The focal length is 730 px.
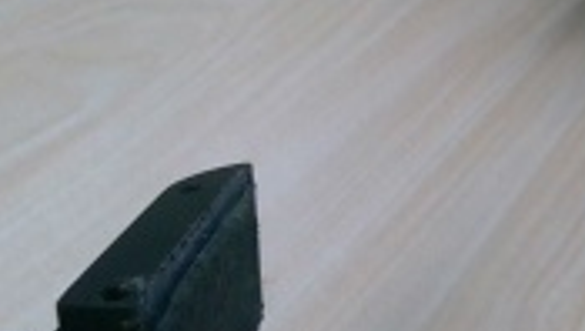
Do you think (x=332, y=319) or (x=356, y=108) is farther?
(x=356, y=108)

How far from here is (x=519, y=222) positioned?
23.5 cm

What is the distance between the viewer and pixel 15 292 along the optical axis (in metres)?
0.195

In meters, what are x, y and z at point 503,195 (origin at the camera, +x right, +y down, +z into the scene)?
(0.073, 0.010, 0.242)

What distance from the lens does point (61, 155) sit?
22.3 centimetres

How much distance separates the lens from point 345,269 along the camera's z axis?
213 millimetres

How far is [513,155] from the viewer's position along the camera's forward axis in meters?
0.254

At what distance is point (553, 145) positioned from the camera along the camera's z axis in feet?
0.857

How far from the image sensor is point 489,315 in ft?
0.690

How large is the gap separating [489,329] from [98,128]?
5.18 inches

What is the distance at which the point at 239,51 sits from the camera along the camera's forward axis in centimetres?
26.4

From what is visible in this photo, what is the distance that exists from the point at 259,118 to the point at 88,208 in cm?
6.1

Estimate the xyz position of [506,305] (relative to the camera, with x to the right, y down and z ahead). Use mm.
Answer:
(65, 43, 213)

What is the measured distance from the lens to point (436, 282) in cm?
21.5

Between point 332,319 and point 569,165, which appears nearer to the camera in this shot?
point 332,319

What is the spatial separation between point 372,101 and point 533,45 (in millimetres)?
89

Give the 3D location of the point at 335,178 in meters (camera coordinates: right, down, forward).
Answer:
(0.015, 0.004, 0.234)

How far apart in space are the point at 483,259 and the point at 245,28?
121 mm

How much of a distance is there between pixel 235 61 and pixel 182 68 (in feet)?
0.060

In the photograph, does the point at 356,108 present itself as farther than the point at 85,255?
Yes

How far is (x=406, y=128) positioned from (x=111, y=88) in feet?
0.319
